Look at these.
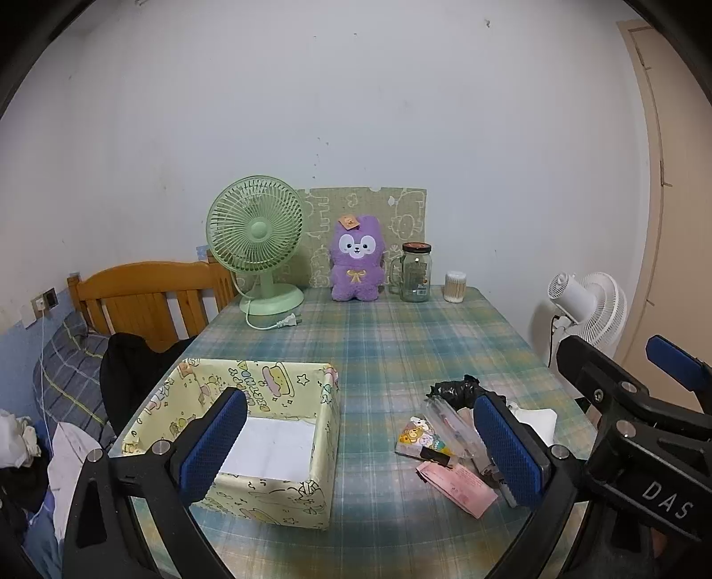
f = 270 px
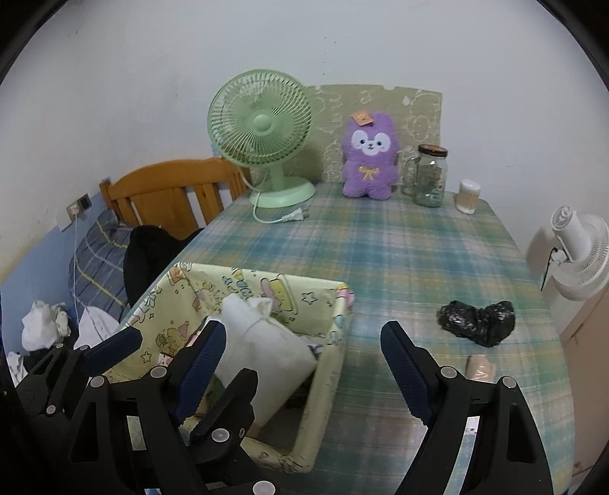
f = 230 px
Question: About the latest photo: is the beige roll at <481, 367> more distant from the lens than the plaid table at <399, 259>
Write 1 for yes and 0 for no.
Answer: 0

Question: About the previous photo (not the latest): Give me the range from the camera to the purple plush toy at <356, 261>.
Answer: ~65.2 centimeters

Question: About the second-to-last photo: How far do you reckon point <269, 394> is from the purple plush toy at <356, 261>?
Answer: ~42.1 centimeters

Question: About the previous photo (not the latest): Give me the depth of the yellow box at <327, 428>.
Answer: ~21.9 centimeters

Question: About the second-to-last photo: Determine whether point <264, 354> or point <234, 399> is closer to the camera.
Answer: Point <234, 399>

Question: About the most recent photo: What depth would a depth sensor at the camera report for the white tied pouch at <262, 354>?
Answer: ~15.5 centimeters

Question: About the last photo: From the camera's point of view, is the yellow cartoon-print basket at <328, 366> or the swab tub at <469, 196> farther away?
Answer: The swab tub

